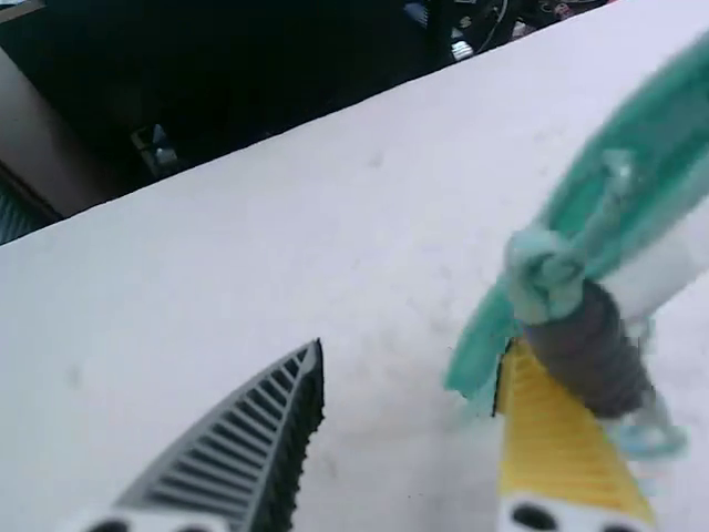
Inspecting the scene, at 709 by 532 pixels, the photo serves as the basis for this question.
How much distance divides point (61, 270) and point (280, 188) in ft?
0.69

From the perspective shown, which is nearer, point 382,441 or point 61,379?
point 382,441

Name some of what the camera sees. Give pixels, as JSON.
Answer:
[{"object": "grey ribbed pull bead", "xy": [582, 338]}]

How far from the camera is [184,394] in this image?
1.075ft

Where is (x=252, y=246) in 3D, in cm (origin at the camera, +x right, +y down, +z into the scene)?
(-8.4, -1.7, 41.3)

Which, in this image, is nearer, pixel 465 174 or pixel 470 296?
pixel 470 296

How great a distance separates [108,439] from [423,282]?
0.747ft

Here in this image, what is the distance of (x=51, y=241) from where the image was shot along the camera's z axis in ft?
1.60

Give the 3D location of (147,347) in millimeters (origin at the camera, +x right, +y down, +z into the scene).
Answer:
(-149, 58, 363)

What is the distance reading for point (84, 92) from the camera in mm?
1218

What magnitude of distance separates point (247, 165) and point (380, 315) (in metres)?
0.25

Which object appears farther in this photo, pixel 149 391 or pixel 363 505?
pixel 149 391

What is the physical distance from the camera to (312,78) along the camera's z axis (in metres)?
0.80

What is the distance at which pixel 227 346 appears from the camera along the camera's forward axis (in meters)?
0.35

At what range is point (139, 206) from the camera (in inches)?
19.40

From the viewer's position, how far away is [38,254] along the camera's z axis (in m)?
0.48

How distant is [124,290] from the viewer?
1.352 ft

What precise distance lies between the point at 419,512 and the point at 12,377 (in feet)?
1.04
